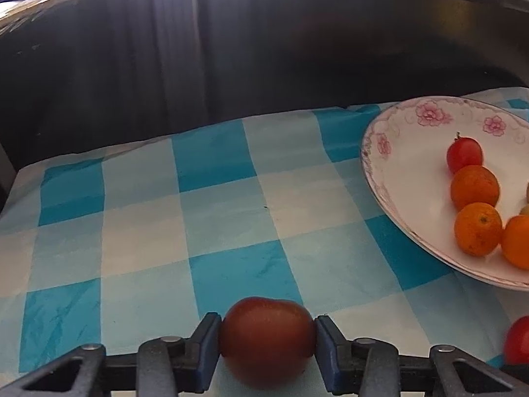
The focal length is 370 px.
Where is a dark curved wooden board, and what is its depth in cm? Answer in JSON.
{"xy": [264, 29], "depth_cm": 22.7}
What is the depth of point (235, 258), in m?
0.212
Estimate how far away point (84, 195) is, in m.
0.246
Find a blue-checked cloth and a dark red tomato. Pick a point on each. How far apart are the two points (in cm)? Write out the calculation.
Blue-checked cloth: pixel (147, 240), depth ≈ 22.2 cm
Dark red tomato: pixel (266, 340), depth ≈ 13.0 cm
Difference across the image ≈ 8.4 cm
Depth difference = 22.2 − 13.0 = 9.2 cm
Total distance = √(difference across the image² + depth difference²) = √(8.4² + 9.2²) = 12.5 cm
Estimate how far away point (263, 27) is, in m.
0.226
